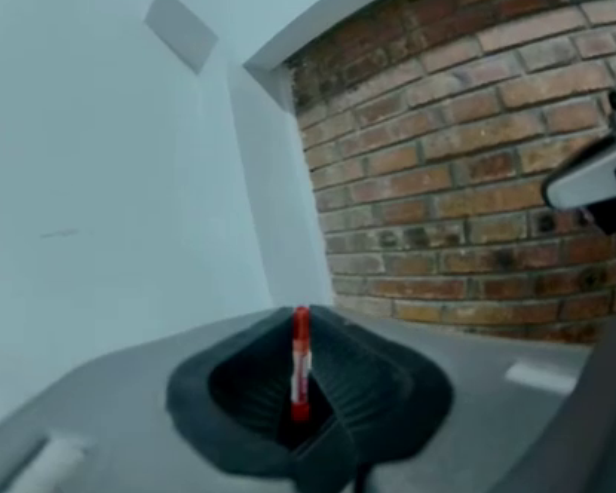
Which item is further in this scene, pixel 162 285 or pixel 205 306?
pixel 205 306

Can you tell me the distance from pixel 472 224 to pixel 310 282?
1.241 ft

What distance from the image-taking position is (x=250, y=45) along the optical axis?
36.0 cm

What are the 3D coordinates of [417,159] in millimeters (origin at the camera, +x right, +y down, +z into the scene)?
(219, -162, 395)

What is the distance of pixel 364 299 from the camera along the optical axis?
0.563 m

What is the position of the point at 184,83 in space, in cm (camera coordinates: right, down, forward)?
(-33.9, -43.4, 45.4)

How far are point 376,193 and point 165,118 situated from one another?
1.776 ft

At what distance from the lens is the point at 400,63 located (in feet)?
1.117

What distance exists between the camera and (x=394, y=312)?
1.721ft

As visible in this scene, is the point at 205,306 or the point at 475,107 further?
the point at 205,306

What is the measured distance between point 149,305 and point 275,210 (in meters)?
0.343

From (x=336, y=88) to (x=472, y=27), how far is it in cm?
31.8

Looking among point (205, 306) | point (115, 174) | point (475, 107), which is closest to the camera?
point (475, 107)

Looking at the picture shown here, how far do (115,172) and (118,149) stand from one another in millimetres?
55

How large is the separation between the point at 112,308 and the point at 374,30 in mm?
794

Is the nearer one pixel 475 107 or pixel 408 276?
pixel 475 107

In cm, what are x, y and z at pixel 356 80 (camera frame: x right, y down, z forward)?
(11.6, -35.7, 40.3)

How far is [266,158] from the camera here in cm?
48.9

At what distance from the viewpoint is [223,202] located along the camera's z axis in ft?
1.575

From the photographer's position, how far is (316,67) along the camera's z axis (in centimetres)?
44.0

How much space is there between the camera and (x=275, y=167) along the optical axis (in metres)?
0.509

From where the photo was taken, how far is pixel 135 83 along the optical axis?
1.186 ft

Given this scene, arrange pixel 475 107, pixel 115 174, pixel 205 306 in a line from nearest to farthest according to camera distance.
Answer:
1. pixel 475 107
2. pixel 115 174
3. pixel 205 306
